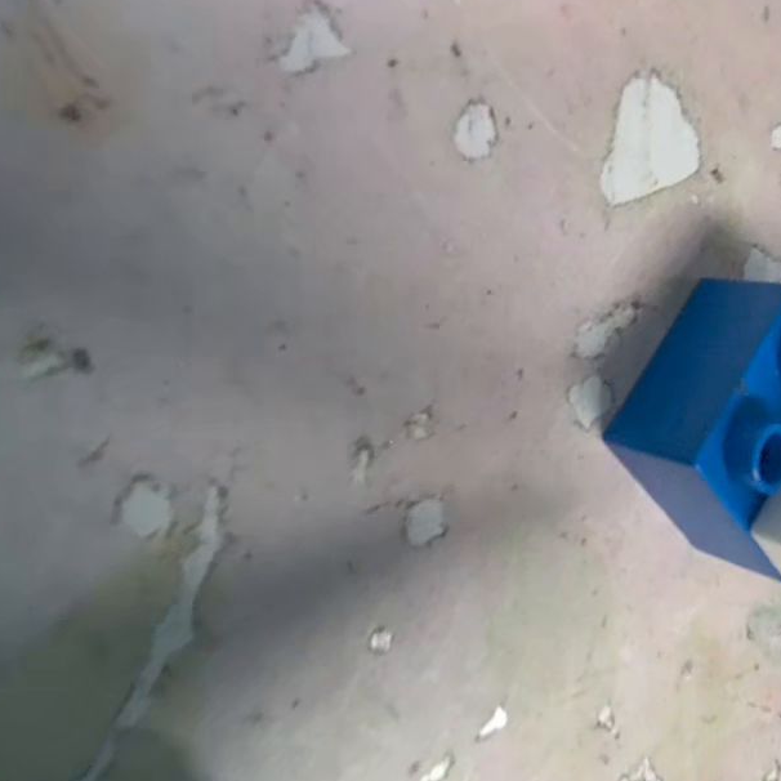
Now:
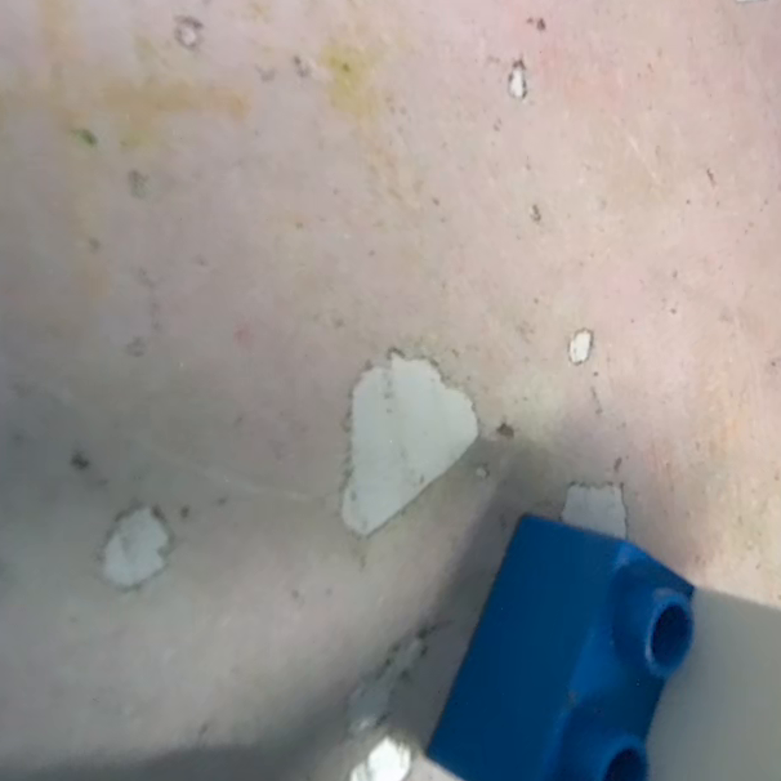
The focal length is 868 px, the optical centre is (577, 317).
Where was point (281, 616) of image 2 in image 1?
[551, 234]
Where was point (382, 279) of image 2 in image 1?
[656, 12]
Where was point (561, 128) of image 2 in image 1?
out of view
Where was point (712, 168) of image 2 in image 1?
out of view
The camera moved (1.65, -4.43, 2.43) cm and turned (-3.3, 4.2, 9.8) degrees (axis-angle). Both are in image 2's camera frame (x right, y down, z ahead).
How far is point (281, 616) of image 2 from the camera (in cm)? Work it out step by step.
Same point in image 1: (551, 234)
Lens distortion: small, but non-square pixels can throw off triangulation
Estimated depth ≈ 9.0 cm
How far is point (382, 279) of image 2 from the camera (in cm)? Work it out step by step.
Same point in image 1: (656, 12)
Lens distortion: small, but non-square pixels can throw off triangulation
Estimated depth ≈ 9.7 cm
